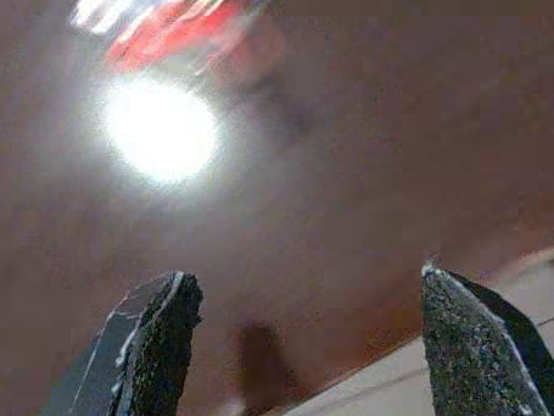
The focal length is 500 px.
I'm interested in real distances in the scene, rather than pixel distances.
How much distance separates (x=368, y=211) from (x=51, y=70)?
5.33 inches

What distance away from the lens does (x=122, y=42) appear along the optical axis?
0.598 feet

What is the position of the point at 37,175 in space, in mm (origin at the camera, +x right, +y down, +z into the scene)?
(-88, -12, 178)

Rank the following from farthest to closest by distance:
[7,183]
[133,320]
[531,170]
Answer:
[7,183] → [531,170] → [133,320]

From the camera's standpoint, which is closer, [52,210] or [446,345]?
[446,345]

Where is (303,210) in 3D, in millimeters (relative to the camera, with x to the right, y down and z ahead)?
(8, 1, 147)

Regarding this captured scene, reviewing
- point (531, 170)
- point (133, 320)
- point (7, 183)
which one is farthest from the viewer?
point (7, 183)

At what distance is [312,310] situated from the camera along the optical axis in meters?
0.141

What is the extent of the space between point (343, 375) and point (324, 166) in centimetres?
6.0

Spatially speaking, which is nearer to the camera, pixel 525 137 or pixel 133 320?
pixel 133 320

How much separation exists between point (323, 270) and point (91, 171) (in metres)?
0.089

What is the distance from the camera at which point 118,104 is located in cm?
17.6

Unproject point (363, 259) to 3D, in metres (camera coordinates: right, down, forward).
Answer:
(0.024, 0.014, 0.141)

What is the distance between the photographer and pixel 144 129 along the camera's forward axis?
17.0 centimetres

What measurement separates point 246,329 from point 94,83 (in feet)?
0.353

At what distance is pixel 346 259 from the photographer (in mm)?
142

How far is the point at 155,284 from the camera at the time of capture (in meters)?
0.096

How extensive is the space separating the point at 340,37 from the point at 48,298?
12.7 cm

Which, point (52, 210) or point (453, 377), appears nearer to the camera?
point (453, 377)

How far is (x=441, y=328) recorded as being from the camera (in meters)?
0.102

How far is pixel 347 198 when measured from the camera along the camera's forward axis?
145 millimetres

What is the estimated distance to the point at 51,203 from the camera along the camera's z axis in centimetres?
17.2
